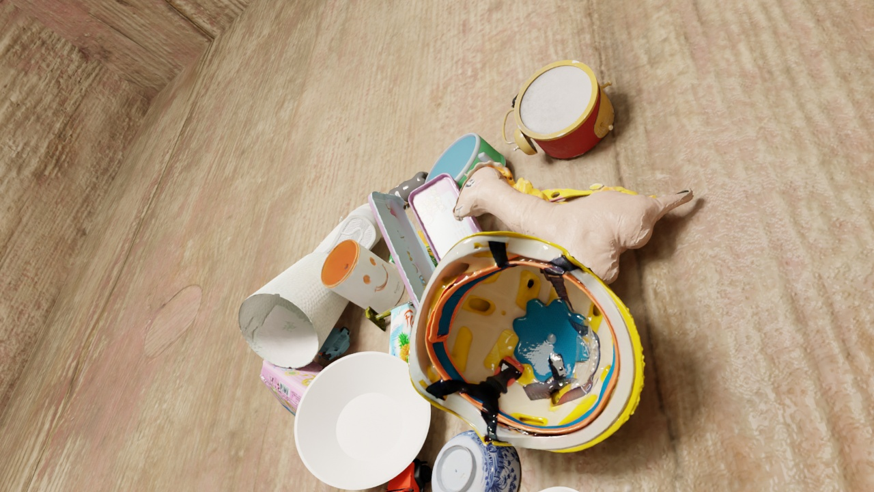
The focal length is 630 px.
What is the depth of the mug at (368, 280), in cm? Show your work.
Opposite edges: (326, 256), (401, 298)
Physical span: about 13.3 cm
Apparent span = sqrt((401 - 326)^2 + (298 - 256)^2) = 86 px
Depth = focal length * physical span / apparent span = 630 * 13.3 / 86 = 97.4 cm
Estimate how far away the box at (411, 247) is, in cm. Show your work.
Opposite edges: (371, 193), (420, 302)
Physical span: about 15.8 cm
Apparent span = sqrt((420 - 371)^2 + (302 - 193)^2) = 120 px
Depth = focal length * physical span / apparent span = 630 * 15.8 / 120 = 83.0 cm
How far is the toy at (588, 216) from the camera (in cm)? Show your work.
Opposite edges: (454, 213), (692, 192)
Physical span: about 29.0 cm
Apparent span = sqrt((692 - 454)^2 + (213 - 192)^2) = 239 px
Depth = focal length * physical span / apparent span = 630 * 29.0 / 239 = 76.4 cm
